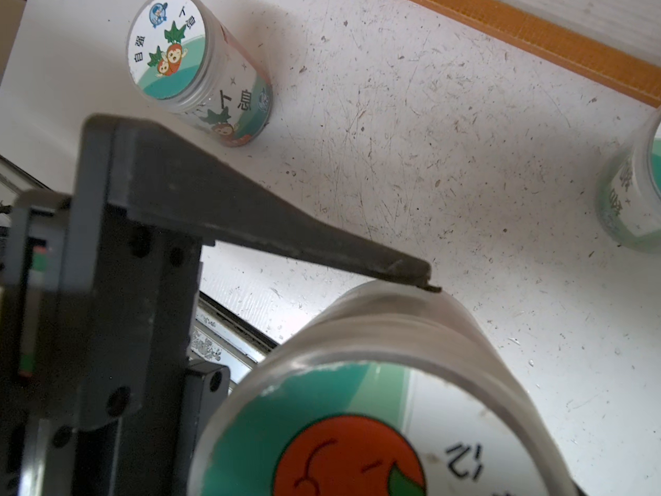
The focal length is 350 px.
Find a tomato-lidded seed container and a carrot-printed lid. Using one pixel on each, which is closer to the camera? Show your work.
Tomato-lidded seed container: pixel (382, 491), depth: about 5.8 cm
Carrot-printed lid: pixel (166, 44), depth: about 27.3 cm
Depths: 5.8 < 27.3
Closer to the camera: tomato-lidded seed container
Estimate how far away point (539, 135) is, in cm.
28.5
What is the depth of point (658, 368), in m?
0.266
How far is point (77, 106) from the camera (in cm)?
40.8
